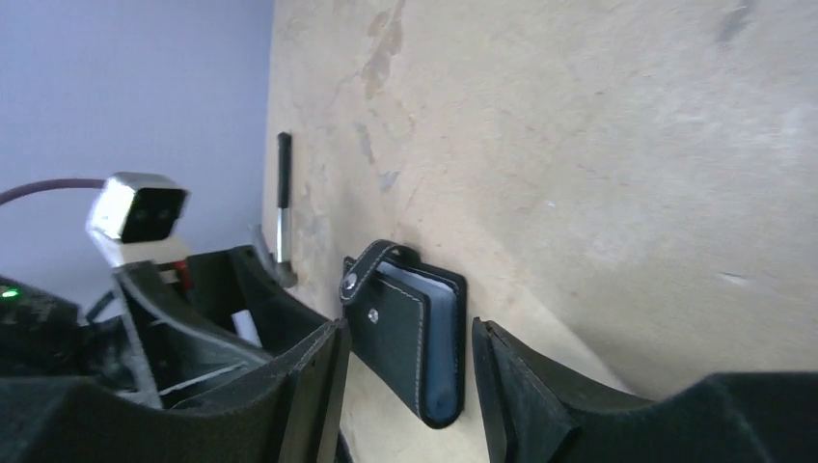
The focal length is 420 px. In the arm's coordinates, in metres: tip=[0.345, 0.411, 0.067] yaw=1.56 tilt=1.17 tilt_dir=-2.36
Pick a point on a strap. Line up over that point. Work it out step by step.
Strap: at (382, 248)
Where the gripper would land: (520, 320)
Error right in the image ~ -0.084 m
Error up in the image ~ 0.027 m
Image right, in the arm's axes = (cos(yaw), sin(yaw)) = (cos(1.56), sin(1.56)) = (0.011, 1.000)
Image up, in the arm's axes = (-sin(yaw), cos(yaw)) = (-1.000, 0.011)
Move = error right * image right + error up * image up = -0.084 * (0.011, 1.000) + 0.027 * (-1.000, 0.011) = (-0.028, -0.084) m
Goal = tip + move = (0.345, 0.411) + (-0.028, -0.084) = (0.317, 0.327) m
Distance to move = sqrt((-0.028)**2 + (-0.084)**2) = 0.089 m
Lined up before the move (within 0.02 m)? 0.089 >= 0.02, so no
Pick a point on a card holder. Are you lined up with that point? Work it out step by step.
Card holder: at (401, 294)
Where the gripper would land: (520, 320)
Error right in the image ~ -0.060 m
Error up in the image ~ 0.004 m
Image right, in the arm's axes = (cos(yaw), sin(yaw)) = (cos(1.56), sin(1.56)) = (0.011, 1.000)
Image up, in the arm's axes = (-sin(yaw), cos(yaw)) = (-1.000, 0.011)
Move = error right * image right + error up * image up = -0.060 * (0.011, 1.000) + 0.004 * (-1.000, 0.011) = (-0.005, -0.060) m
Goal = tip + move = (0.345, 0.411) + (-0.005, -0.060) = (0.340, 0.351) m
Distance to move = sqrt((-0.005)**2 + (-0.060)**2) = 0.060 m
Lined up (within 0.02 m)? 0.060 >= 0.02, so no
